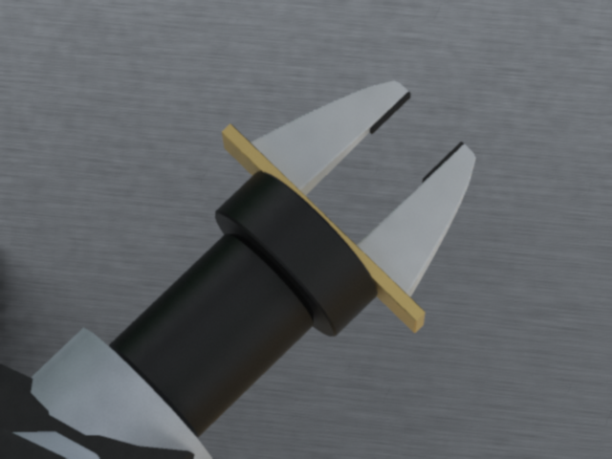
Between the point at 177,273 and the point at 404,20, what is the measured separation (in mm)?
310

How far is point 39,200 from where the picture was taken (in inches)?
84.79

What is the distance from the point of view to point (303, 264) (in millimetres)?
1035

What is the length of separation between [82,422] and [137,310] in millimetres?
1089

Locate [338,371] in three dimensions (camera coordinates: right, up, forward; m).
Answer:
(0.027, -0.118, 2.065)

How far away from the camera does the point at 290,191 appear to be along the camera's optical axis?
3.423ft

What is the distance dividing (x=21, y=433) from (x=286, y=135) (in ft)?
0.585

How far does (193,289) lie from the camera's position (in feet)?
3.430

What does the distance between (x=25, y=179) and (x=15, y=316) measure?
130 millimetres

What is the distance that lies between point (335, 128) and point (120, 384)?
0.500 feet

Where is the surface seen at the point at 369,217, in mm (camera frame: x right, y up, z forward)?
(54, 10, 2124)

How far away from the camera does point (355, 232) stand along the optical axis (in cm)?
211.9

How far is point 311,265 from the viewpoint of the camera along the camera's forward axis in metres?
1.035

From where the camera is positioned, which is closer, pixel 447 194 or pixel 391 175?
pixel 447 194

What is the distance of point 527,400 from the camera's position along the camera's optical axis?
2.043 meters

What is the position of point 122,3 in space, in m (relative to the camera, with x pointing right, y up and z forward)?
(-0.164, 0.203, 2.233)

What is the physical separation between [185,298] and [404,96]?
135 millimetres

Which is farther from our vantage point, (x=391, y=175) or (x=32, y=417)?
(x=391, y=175)

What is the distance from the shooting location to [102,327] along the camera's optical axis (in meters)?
2.098

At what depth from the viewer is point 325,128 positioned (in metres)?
1.081

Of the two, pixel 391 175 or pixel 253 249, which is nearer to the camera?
pixel 253 249
